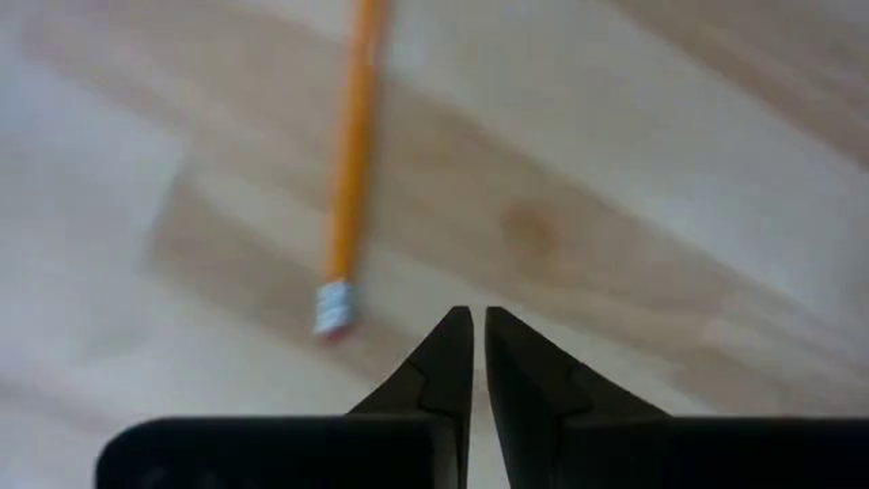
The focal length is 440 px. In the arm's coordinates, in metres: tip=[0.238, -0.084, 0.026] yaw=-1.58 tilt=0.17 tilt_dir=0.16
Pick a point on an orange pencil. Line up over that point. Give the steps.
Orange pencil: at (350, 177)
Spot straight below the gripper: (474, 295)
Error right in the image ≈ -0.036 m
Error up in the image ≈ 0.037 m
Image right, in the arm's axes = (cos(yaw), sin(yaw)) = (cos(-1.58), sin(-1.58)) = (-0.009, -1.000)
Image up, in the arm's axes = (-sin(yaw), cos(yaw)) = (1.000, -0.009)
Move = error right * image right + error up * image up = -0.036 * (-0.009, -1.000) + 0.037 * (1.000, -0.009) = (0.037, 0.036) m
Target = tip + move = (0.238, -0.084) + (0.037, 0.036) = (0.275, -0.048) m
Distance to move = sqrt(0.037^2 + 0.036^2) = 0.052 m
Lined up before moving (within 0.02 m)? 0.052 >= 0.02, so no
